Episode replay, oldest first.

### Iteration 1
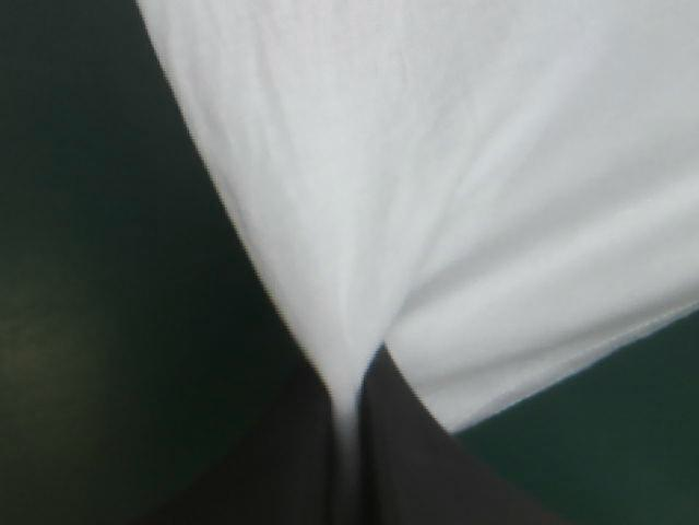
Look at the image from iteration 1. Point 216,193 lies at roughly 16.8 cm from the camera.

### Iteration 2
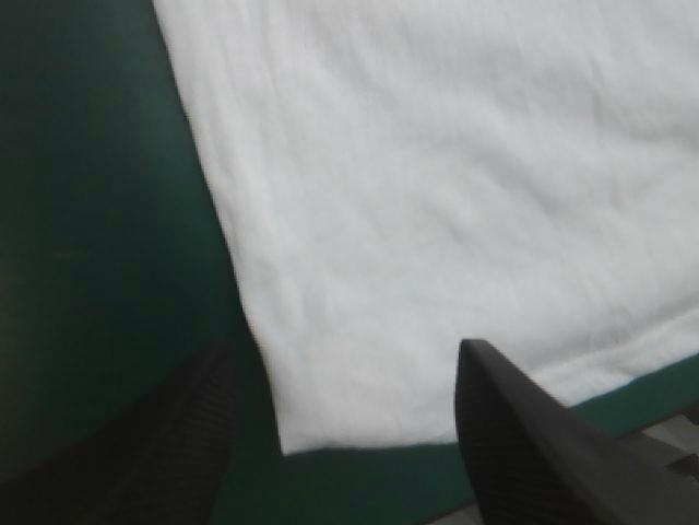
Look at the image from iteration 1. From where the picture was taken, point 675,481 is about 19.5 cm away.
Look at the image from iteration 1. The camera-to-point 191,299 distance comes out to 17.1 cm.
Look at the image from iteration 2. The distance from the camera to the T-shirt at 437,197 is 19.2 cm.
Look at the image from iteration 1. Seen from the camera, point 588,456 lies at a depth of 18.9 cm.
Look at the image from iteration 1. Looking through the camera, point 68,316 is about 16.6 cm away.
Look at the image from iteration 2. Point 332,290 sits 18.5 cm from the camera.
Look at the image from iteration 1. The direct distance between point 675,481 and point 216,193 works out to 18.9 cm.
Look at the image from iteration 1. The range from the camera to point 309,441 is 7.7 cm.
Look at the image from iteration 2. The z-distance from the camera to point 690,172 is 22.2 cm.
